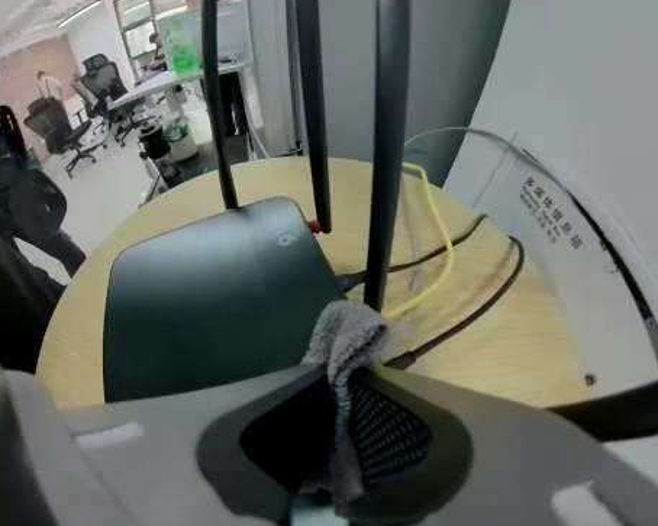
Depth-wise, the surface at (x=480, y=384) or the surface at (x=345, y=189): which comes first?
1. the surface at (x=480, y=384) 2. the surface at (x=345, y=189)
1
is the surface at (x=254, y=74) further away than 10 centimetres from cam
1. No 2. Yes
2
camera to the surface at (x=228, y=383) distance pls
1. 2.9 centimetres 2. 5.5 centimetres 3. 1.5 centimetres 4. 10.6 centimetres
4
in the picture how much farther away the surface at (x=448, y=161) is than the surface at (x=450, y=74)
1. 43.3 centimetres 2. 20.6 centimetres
2
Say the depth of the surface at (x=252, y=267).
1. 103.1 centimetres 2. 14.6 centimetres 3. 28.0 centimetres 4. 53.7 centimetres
2
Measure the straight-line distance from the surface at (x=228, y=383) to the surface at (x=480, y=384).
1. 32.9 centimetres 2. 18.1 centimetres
2
